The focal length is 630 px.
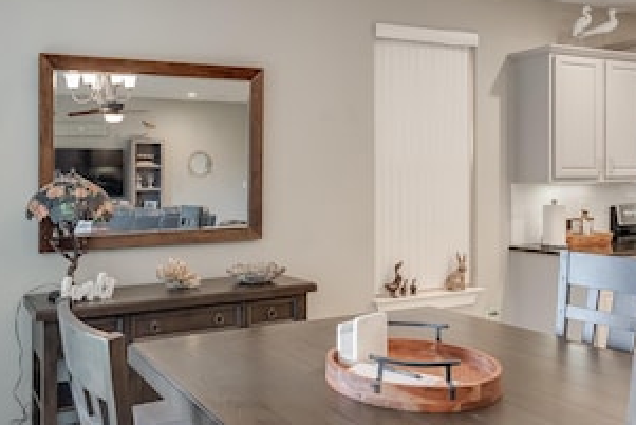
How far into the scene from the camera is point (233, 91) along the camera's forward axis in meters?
3.50

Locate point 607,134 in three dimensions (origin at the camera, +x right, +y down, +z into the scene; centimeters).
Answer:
(202, -58, 481)

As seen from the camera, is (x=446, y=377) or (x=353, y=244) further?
(x=353, y=244)

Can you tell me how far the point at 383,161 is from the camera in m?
4.18

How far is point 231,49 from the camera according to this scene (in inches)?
138

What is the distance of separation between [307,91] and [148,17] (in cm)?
107

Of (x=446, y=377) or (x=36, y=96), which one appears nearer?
(x=446, y=377)

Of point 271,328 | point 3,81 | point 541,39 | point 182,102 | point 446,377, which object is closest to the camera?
point 446,377

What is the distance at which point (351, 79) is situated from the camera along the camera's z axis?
3.98m

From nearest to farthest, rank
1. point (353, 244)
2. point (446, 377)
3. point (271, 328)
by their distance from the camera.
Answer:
point (446, 377) < point (271, 328) < point (353, 244)

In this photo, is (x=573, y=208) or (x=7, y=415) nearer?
(x=7, y=415)

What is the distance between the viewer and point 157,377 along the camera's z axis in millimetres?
1732

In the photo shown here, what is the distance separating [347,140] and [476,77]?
1.16 meters

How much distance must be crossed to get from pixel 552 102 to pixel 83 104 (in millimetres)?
3131

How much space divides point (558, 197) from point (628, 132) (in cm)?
67

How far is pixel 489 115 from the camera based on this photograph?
4.63 metres

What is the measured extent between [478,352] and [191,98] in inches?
82.0

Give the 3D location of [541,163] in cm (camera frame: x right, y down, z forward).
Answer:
(149, -35, 455)

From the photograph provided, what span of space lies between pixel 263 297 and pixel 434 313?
37.4 inches

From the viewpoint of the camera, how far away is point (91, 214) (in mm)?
2833

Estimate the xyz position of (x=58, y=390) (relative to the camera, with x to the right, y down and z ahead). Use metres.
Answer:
(-1.16, 0.79, 2.73)

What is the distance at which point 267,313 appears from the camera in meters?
3.22

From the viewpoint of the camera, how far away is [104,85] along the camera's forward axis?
3061 mm
